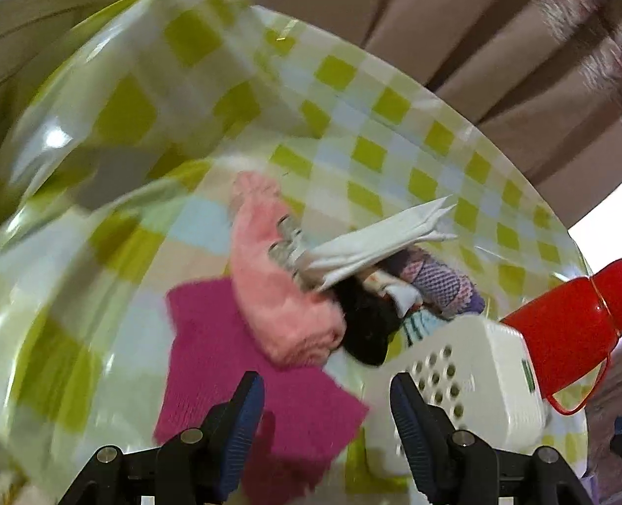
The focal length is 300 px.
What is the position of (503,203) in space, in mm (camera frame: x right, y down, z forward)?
(410, -120, 559)

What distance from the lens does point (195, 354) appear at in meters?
0.170

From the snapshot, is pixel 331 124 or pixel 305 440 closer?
pixel 305 440

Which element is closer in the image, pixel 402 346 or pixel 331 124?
pixel 402 346

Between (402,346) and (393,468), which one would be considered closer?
(393,468)

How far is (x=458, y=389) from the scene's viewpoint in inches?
5.38

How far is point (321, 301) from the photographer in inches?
8.83

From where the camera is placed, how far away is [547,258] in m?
0.496

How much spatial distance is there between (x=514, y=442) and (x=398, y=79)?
1.791ft

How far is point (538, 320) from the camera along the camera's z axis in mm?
292

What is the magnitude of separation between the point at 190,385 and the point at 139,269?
0.095m

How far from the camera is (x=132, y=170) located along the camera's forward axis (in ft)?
0.762

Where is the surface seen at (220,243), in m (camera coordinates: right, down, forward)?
(-0.077, -0.009, 0.250)

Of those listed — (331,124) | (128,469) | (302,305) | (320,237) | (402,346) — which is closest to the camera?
(128,469)

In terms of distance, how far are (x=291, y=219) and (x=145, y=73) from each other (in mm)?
185

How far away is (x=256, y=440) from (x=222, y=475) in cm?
9.9

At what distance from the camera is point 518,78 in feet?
1.308

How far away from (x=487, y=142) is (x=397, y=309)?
498 mm

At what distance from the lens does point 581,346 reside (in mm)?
235

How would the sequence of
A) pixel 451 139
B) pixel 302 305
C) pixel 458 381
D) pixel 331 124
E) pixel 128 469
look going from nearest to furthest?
pixel 128 469
pixel 458 381
pixel 302 305
pixel 331 124
pixel 451 139

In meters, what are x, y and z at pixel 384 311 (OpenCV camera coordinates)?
(0.057, 0.044, 0.226)

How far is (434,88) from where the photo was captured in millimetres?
489

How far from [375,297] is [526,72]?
1.741 ft
